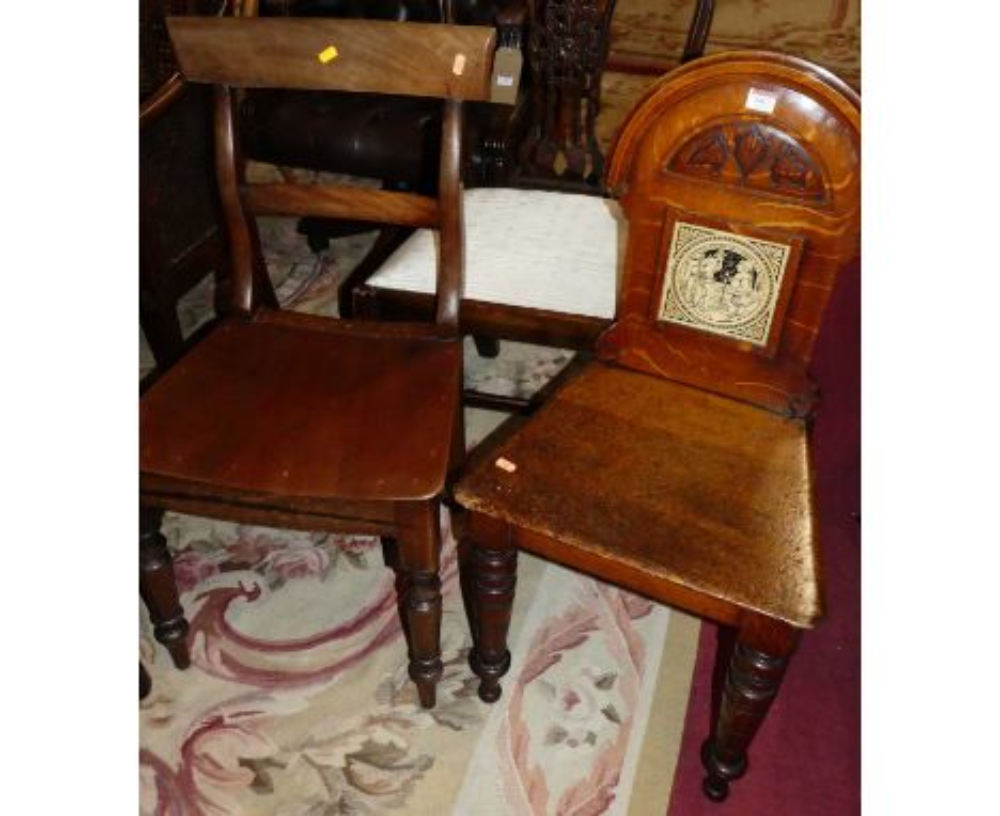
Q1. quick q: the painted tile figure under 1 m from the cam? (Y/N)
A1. N

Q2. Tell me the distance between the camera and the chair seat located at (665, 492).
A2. Close to 1.61 m.

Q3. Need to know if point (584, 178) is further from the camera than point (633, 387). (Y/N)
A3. Y

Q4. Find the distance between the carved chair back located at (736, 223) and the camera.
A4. The camera is 1.63 m from the carved chair back located at (736, 223).

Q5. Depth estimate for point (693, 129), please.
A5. Estimated at 1.60 m.

